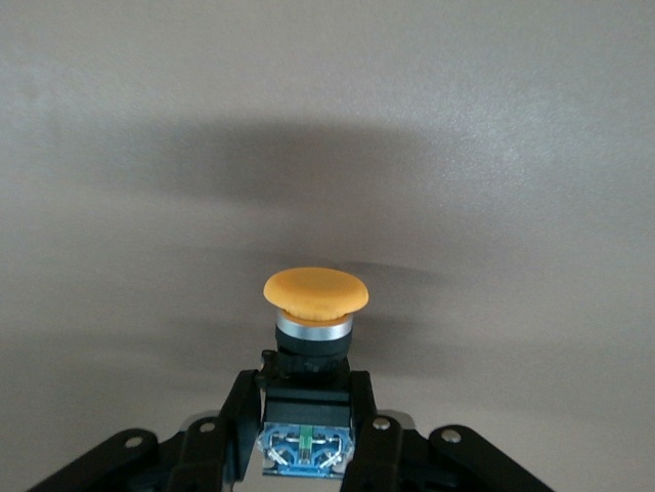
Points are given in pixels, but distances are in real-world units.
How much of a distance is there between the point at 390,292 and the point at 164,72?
13.7cm

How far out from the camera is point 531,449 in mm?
194

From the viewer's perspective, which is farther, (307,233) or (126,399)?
(126,399)

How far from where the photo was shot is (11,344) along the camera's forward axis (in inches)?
8.24

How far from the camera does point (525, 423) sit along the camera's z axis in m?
0.190

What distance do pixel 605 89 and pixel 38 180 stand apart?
248mm

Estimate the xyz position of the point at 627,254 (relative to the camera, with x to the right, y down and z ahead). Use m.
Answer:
(0.126, 0.003, 0.166)

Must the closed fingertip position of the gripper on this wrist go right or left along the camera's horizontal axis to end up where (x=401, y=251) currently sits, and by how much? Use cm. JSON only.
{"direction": "right", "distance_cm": 4.3}

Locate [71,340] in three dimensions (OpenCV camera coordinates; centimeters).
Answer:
(-13.5, 4.9, 20.5)

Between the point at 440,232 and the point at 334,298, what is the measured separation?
0.061 meters

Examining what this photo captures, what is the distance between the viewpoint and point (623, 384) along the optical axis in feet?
0.592

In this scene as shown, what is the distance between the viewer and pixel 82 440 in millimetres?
220

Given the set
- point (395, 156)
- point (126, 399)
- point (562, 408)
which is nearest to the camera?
point (395, 156)

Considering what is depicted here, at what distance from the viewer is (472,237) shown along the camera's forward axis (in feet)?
0.562

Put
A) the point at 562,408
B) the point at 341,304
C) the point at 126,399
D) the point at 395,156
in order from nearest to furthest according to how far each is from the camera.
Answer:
1. the point at 341,304
2. the point at 395,156
3. the point at 562,408
4. the point at 126,399

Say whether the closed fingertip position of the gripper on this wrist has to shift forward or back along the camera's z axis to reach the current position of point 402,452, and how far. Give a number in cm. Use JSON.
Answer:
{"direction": "back", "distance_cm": 5.8}

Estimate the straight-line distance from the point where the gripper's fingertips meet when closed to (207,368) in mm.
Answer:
63

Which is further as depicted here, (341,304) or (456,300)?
(456,300)

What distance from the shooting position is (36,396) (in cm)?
21.6

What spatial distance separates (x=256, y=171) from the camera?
0.174 m

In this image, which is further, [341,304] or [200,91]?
[200,91]

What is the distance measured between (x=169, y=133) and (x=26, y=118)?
0.068 meters

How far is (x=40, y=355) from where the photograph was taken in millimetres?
209

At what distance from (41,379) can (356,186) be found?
19.9 centimetres

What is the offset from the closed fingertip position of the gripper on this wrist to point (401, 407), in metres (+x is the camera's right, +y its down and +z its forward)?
(0.046, 0.019, 0.031)

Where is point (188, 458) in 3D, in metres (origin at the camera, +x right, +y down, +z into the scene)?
(-0.036, 0.053, 0.100)

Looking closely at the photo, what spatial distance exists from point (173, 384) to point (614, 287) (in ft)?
0.705
